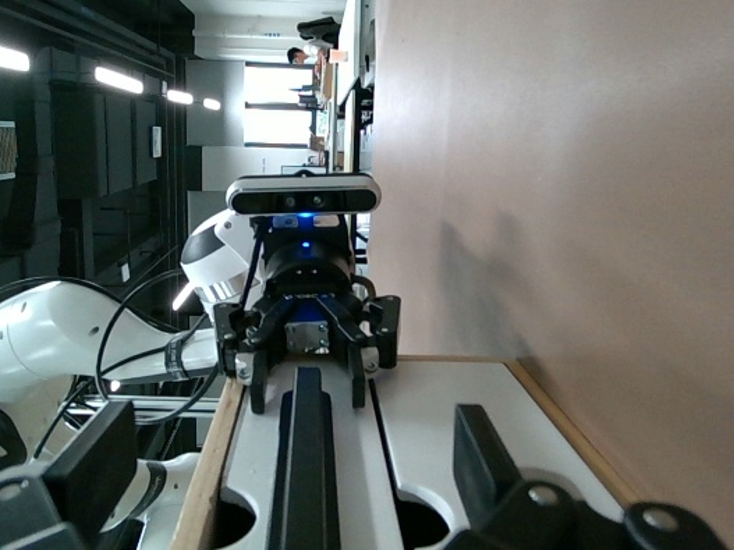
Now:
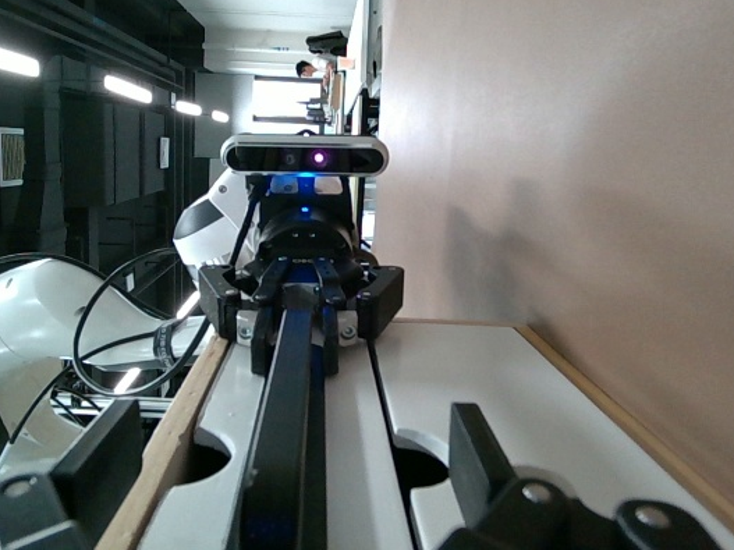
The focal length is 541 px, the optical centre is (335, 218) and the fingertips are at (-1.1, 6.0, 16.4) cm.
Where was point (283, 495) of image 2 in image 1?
out of view
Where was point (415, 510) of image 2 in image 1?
out of view
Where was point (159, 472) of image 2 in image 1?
[196, 539]
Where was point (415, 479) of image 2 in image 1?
[416, 536]
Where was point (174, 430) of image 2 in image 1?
[205, 493]
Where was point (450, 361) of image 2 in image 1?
[446, 401]
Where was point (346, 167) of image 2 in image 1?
[341, 207]
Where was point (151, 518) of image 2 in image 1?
out of view
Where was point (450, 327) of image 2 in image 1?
[445, 365]
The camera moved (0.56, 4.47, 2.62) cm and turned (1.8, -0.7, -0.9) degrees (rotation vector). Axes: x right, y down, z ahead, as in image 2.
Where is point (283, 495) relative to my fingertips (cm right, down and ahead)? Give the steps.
Match in image 1: out of view, so can't triangulate
Estimated depth ≈ 12.5 cm
Right of the camera = (x − centre x) × depth ÷ focal length = (283 − 335) × 12.5 ÷ 541 = -1.2 cm
Down from the camera = (y − centre y) × depth ÷ focal length = (495 − 218) × 12.5 ÷ 541 = 6.4 cm
Offset = (right, down, depth) − fingertips = (-1.2, 6.4, 12.5) − (-1.1, 6.0, 16.4) = (-0.1, 0.4, -3.9) cm
Between the fingers? maybe
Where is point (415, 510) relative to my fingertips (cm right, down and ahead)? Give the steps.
Match in image 1: out of view, so can't triangulate
Estimated depth ≈ 17.1 cm
Right of the camera = (x − centre x) × depth ÷ focal length = (415 − 335) × 17.1 ÷ 541 = 2.5 cm
Down from the camera = (y − centre y) × depth ÷ focal length = (510 − 218) × 17.1 ÷ 541 = 9.2 cm
Offset = (right, down, depth) − fingertips = (2.5, 9.2, 17.1) − (-1.1, 6.0, 16.4) = (3.6, 3.2, 0.7) cm
Between the fingers? no
